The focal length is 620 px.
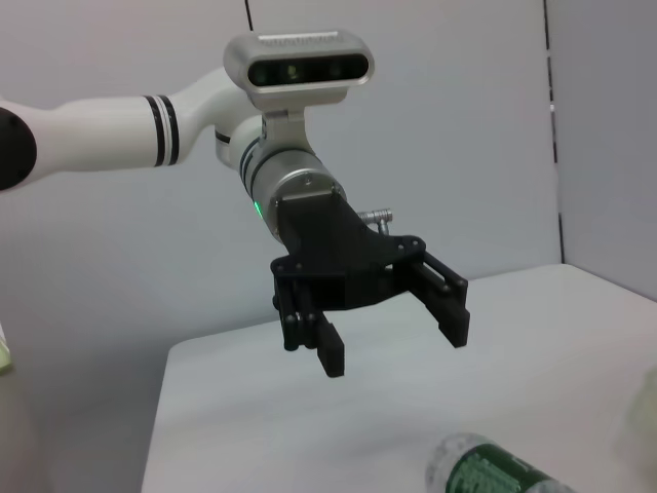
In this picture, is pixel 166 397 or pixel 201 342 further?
pixel 201 342

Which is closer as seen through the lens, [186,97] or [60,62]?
[186,97]

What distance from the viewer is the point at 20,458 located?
3.294ft

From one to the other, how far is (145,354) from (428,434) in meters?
0.49

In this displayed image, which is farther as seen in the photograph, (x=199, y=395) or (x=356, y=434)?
(x=199, y=395)

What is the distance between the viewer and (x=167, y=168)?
838mm

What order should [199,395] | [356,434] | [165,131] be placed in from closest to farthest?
1. [165,131]
2. [356,434]
3. [199,395]

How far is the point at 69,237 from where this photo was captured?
0.84 m

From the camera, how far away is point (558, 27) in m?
0.85

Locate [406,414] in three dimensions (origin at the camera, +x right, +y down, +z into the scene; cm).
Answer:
(6.8, 16.0, 60.0)

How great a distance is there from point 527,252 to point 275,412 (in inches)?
19.58

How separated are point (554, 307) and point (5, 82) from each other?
73.7 centimetres

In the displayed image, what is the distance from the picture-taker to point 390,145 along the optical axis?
88.0cm

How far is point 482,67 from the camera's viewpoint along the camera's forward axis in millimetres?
871

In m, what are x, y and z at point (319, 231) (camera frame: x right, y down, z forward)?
(-0.010, -0.011, 0.396)

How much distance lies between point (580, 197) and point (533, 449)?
0.47 m

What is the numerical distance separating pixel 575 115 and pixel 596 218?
14.3 centimetres

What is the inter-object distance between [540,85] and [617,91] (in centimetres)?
14.8

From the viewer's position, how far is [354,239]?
0.39 m

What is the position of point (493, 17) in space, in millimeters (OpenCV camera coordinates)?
(215, -314, 856)

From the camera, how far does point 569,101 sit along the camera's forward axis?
0.86 meters

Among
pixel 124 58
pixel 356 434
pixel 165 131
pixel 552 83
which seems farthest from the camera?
pixel 552 83

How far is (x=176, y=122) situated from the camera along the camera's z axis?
1.698 feet
